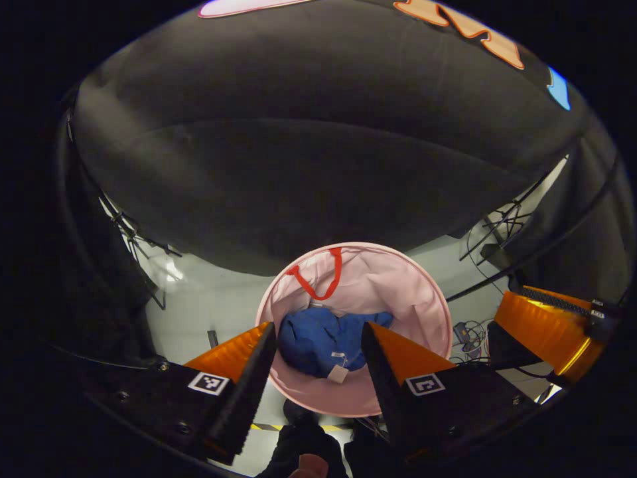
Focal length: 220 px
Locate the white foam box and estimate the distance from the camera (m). no white foam box in this image
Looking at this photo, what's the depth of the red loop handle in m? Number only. 0.452
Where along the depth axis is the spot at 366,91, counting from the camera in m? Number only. 0.277
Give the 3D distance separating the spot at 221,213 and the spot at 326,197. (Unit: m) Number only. 0.291
